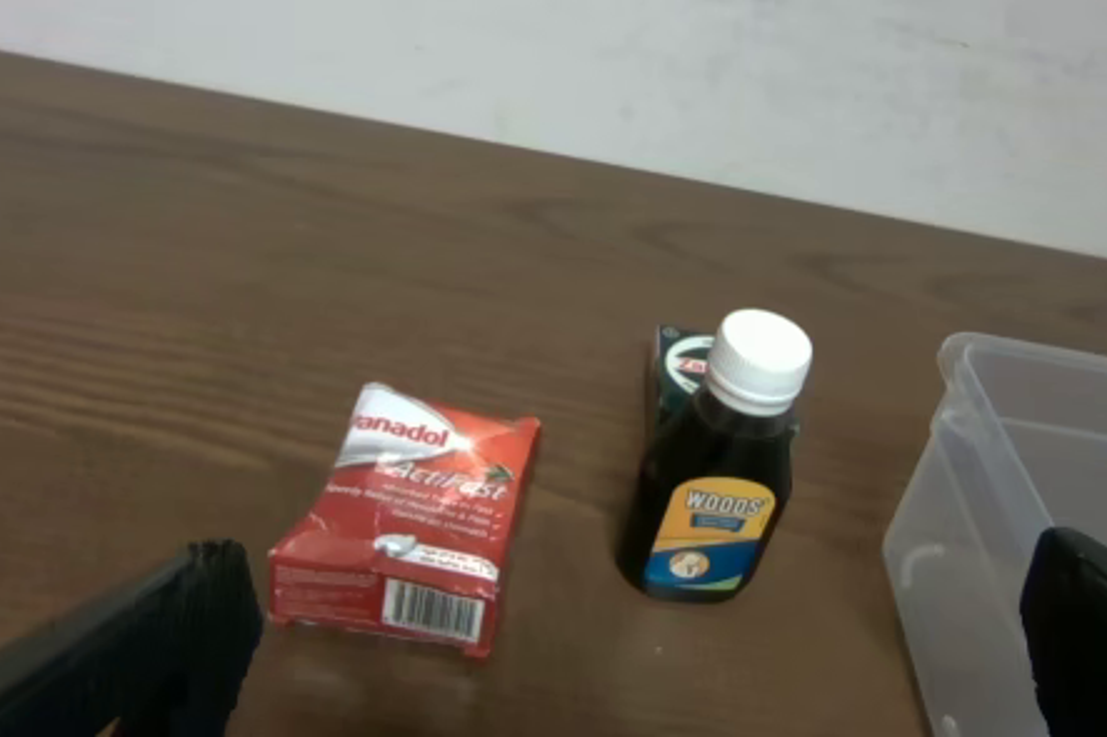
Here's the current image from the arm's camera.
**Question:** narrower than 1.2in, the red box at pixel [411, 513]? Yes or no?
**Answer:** No

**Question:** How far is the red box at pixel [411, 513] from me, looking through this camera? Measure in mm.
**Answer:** About 257mm

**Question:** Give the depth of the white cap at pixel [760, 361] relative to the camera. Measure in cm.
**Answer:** About 24.4cm

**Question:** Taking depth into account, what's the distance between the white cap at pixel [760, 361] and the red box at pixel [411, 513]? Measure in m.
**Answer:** About 0.120m

